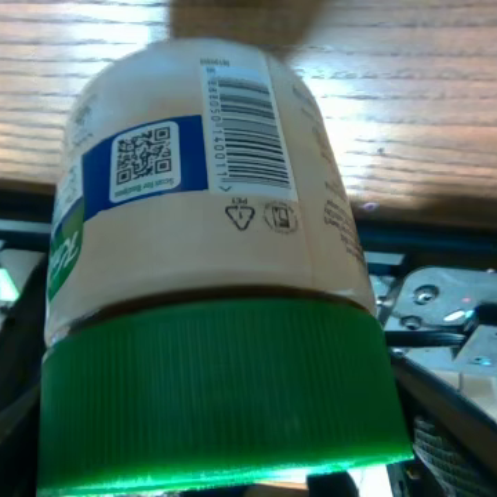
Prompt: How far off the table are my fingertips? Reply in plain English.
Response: The fingertips are 4.2 in off the table.

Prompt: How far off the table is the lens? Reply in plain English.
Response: The camera is 5.8 in above the table.

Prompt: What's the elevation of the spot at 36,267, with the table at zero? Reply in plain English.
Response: Measured up from the table, the spot at 36,267 is at 0.9 in.

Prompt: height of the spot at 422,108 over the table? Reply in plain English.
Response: Relative to the table, the height of the spot at 422,108 is 0.0 in.

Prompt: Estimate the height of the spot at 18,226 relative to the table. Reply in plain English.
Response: Measured up from the table, the spot at 18,226 is at 0.7 in.

